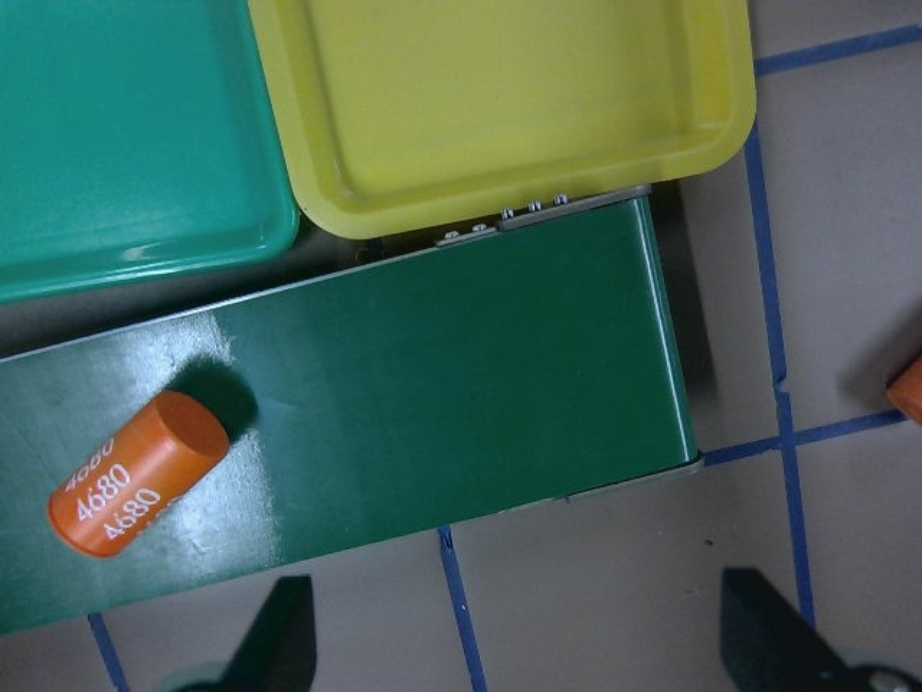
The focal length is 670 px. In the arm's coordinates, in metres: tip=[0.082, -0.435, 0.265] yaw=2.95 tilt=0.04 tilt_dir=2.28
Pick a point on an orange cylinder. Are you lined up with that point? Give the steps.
Orange cylinder: pixel (175, 440)
Where the gripper would land: (474, 402)
Offset right in the picture ~ -0.149 m
Offset up in the picture ~ -0.009 m
Picture right, in the arm's axes = (cos(yaw), sin(yaw)) = (cos(2.95), sin(2.95)) = (-0.982, 0.190)
Picture up, in the arm's axes = (-sin(yaw), cos(yaw)) = (-0.190, -0.982)
Move = offset right * picture right + offset up * picture up = -0.149 * (-0.982, 0.190) + (-0.009) * (-0.190, -0.982) = (0.148, -0.019) m
New position = tip + move = (0.082, -0.435) + (0.148, -0.019) = (0.230, -0.454) m
Distance to move = sqrt(0.148**2 + (-0.019)**2) = 0.149 m
Lined up (within 0.02 m)? 0.149 >= 0.02, so no
